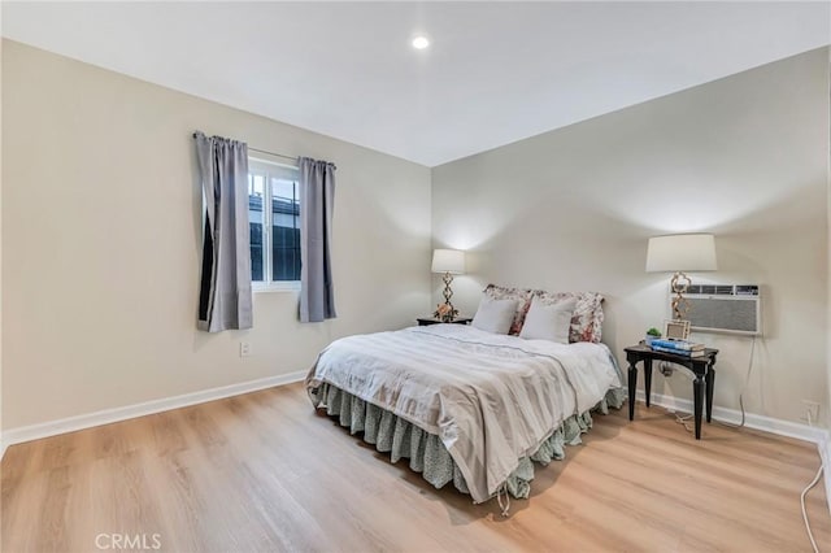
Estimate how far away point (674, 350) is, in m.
2.529
